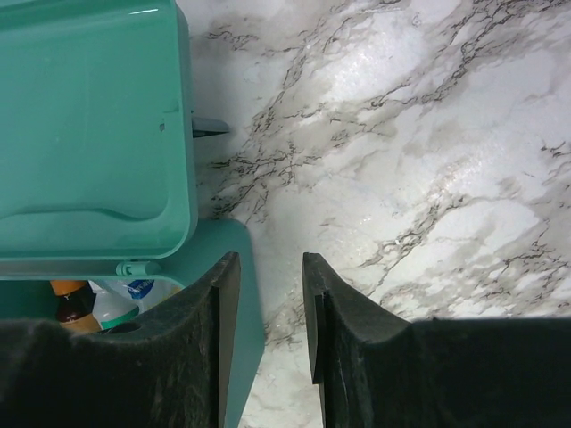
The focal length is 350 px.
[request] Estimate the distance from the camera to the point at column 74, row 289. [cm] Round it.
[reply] 33 centimetres
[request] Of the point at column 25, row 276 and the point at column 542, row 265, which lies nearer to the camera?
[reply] the point at column 25, row 276
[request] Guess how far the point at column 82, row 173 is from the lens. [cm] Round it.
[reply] 24 centimetres
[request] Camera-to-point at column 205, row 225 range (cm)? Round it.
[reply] 29 centimetres
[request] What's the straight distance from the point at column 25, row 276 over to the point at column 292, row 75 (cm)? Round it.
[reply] 23 centimetres
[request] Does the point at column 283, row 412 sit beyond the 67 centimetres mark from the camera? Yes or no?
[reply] no
